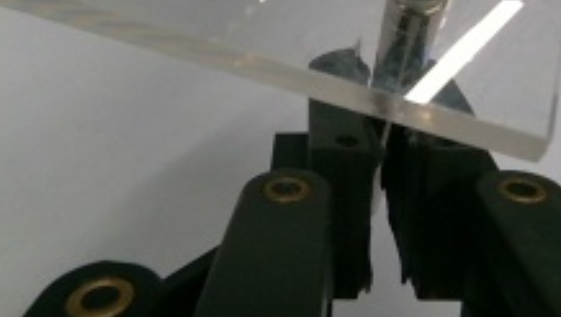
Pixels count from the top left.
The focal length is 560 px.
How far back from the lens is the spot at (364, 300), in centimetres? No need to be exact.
12 centimetres.

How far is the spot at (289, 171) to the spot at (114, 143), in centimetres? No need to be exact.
6 centimetres.

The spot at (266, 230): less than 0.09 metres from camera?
Yes.

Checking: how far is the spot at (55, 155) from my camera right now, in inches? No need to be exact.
5 inches.

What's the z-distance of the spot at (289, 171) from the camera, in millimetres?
79 millimetres.

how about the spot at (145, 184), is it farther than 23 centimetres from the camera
No.

